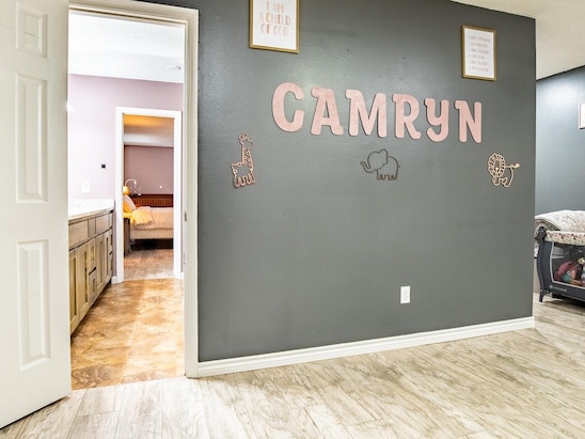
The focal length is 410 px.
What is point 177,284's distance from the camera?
4802 millimetres

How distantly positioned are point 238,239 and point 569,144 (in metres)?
3.90

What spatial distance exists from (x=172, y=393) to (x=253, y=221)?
999 mm

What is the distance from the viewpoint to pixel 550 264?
382 cm

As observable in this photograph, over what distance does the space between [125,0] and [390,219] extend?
1.96 m

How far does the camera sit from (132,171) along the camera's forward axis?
35.9 feet

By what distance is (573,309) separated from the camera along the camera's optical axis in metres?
3.67

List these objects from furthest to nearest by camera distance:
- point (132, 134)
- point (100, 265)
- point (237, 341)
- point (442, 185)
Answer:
1. point (132, 134)
2. point (100, 265)
3. point (442, 185)
4. point (237, 341)

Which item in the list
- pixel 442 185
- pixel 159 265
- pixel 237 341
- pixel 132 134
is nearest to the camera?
pixel 237 341

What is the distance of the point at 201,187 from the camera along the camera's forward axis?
90.5 inches

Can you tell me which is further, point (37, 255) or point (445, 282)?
point (445, 282)

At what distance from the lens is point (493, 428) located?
5.71 ft

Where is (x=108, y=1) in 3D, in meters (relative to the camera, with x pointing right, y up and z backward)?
(-0.94, 1.12, -2.14)

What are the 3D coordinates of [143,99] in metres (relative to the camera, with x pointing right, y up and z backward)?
(-1.78, 1.43, -4.99)

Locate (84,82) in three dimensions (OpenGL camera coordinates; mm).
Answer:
(-2370, 1563, -4791)

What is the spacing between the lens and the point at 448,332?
2.86 meters

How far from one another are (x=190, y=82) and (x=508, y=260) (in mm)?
2557

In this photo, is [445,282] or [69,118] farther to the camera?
[69,118]

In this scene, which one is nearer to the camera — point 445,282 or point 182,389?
point 182,389

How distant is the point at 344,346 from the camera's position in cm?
260

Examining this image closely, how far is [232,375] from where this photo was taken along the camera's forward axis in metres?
2.34

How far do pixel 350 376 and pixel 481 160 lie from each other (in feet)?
5.90

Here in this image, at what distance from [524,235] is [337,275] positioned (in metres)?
1.61
